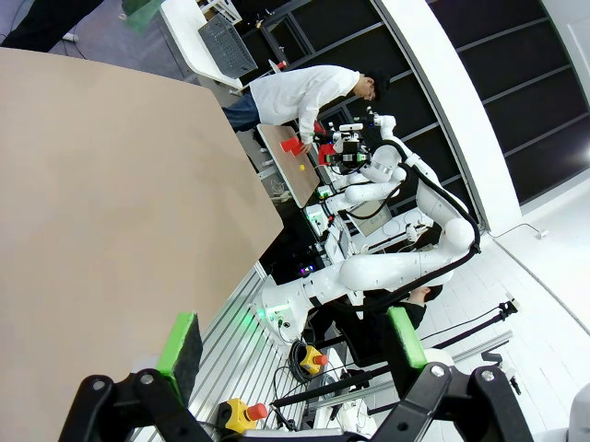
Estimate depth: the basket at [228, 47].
135.2 centimeters

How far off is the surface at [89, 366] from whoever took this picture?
32.5 centimeters

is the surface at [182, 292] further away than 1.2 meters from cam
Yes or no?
no

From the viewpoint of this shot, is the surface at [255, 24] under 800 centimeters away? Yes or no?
yes

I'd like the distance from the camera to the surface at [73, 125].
45.4 centimeters

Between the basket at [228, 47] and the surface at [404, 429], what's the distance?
157.9 centimeters

